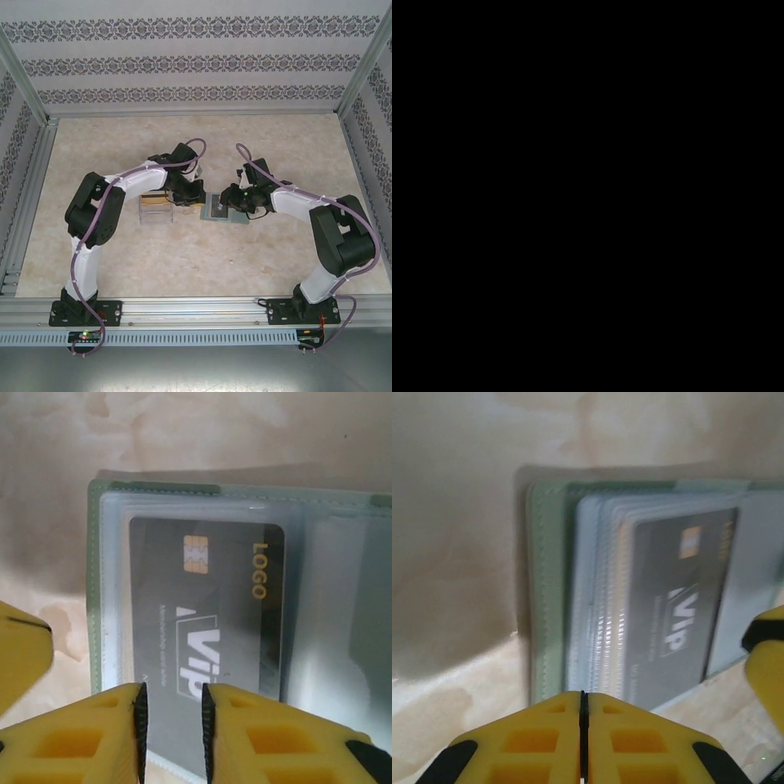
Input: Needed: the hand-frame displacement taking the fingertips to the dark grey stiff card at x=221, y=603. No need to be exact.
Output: 1cm to the right; 1cm up; 3cm forward
